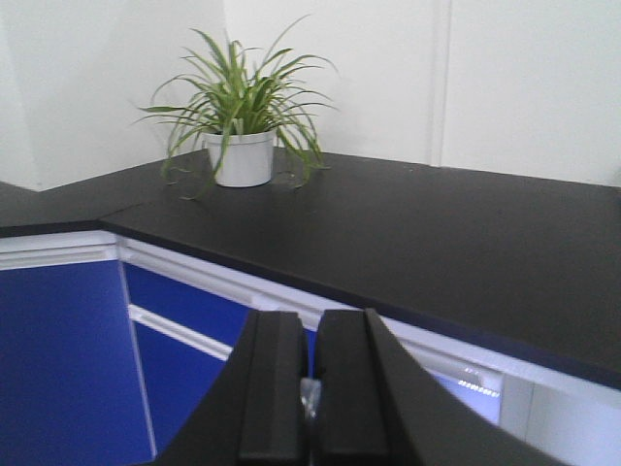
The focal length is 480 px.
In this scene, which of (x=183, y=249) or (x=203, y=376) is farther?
(x=203, y=376)

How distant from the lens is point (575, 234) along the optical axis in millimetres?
848

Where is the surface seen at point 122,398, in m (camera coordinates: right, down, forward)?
(-0.427, 0.401, 1.089)

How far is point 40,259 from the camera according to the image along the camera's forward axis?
0.958 metres

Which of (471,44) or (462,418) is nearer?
(462,418)

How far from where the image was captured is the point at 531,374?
567mm

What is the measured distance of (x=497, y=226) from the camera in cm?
89.3

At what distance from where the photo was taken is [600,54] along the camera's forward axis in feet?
3.474

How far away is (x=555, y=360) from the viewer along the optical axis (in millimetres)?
541

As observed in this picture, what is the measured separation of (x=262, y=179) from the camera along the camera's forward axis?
1.170 metres

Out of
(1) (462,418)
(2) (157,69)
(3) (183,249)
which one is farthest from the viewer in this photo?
(2) (157,69)

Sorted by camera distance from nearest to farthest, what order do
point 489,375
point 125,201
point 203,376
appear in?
point 489,375 → point 203,376 → point 125,201

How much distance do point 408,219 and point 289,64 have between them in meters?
0.525

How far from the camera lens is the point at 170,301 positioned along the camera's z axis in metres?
0.948

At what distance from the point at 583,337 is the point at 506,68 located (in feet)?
2.653

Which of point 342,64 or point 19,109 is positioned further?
point 342,64

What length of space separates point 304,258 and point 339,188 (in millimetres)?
390

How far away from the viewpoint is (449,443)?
6.7 centimetres

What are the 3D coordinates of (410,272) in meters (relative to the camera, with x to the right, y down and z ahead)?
(0.149, 0.079, 0.727)

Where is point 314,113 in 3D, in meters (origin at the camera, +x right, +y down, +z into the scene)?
(0.008, -0.341, 1.525)

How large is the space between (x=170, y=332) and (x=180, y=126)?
0.663 metres

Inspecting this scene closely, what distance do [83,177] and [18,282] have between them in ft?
1.067

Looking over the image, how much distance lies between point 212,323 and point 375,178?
22.07 inches
